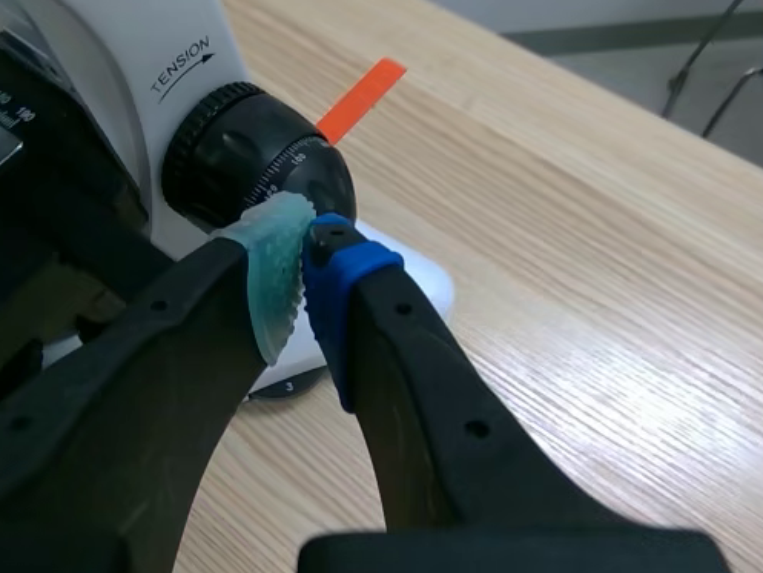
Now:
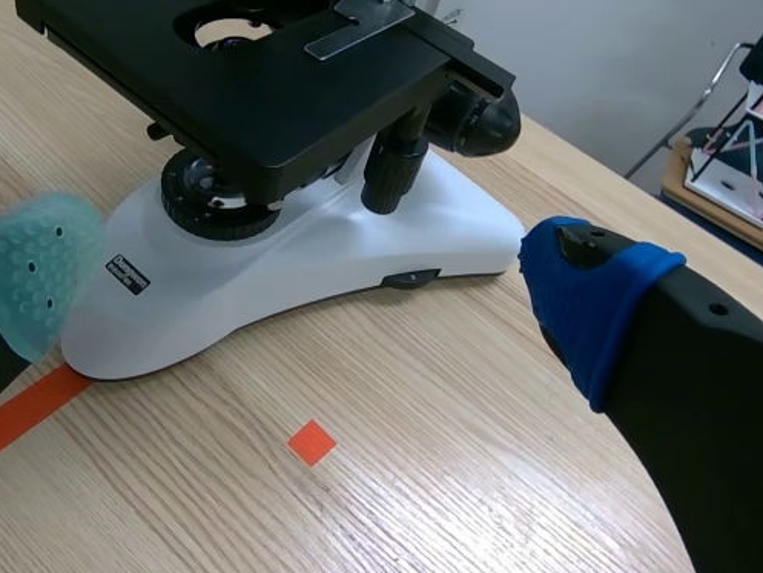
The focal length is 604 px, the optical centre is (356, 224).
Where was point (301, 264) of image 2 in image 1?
hidden
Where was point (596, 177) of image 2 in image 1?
[608, 121]
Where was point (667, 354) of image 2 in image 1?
on the gripper
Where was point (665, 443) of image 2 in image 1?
on the gripper
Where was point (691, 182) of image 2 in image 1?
out of view
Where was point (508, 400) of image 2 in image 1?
hidden
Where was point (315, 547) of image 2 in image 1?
out of view
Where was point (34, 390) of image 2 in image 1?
out of view
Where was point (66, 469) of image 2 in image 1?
out of view
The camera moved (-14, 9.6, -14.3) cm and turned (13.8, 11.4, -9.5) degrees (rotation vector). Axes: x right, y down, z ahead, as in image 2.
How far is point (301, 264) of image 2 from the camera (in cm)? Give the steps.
In image 1: hidden, so can't triangulate
Depth by eye: about 33.3 cm
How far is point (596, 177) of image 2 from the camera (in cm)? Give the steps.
In image 1: (608, 121)
Lens distortion: small
With the camera's turn undone = (608, 121) rotated by (-13.8, -11.4, 9.5) degrees = (476, 300)
Parallax in y = 300 - 177 = 123 px
Pixels from centre = 300 - 224 = 76 px
Depth = (focal length * move down - pixels from centre * move ahead) / parallax = (604 * 9.6 - 76 * (-14.3)) / 123 = (5798.4 - (-1086.8)) / 123 = 6885.2 / 123 = 56.0 cm
